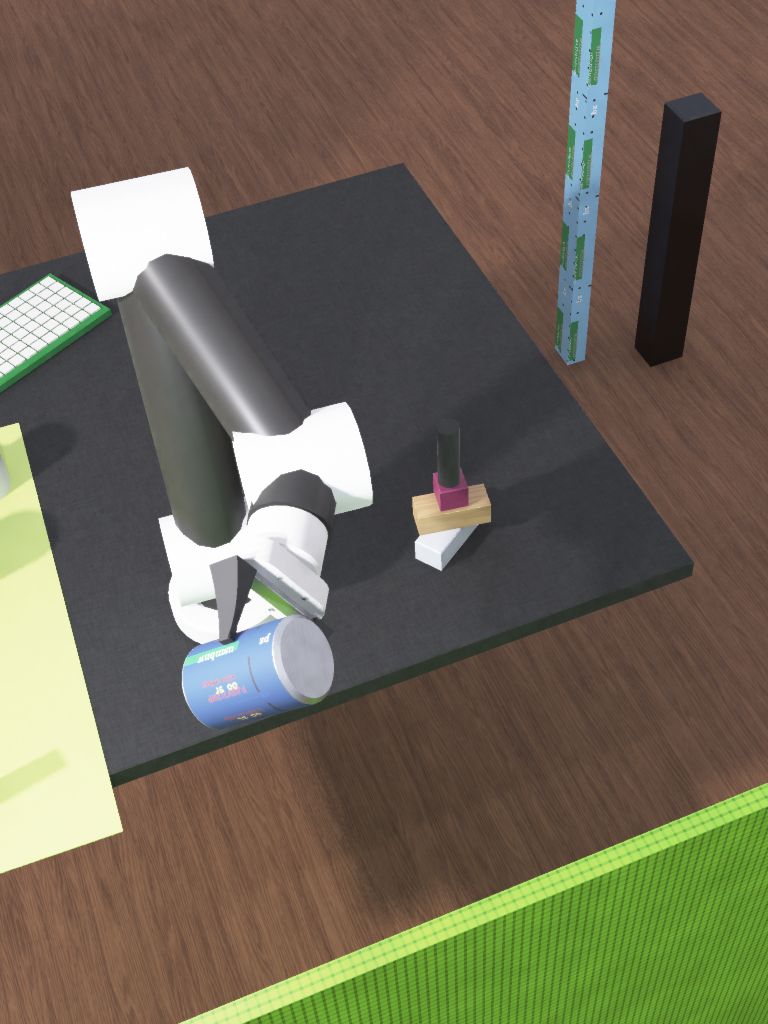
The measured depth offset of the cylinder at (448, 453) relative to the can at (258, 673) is 0.38 metres.
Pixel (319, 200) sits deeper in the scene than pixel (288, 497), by 0.84 metres.
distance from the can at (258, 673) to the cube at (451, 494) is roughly 0.49 metres
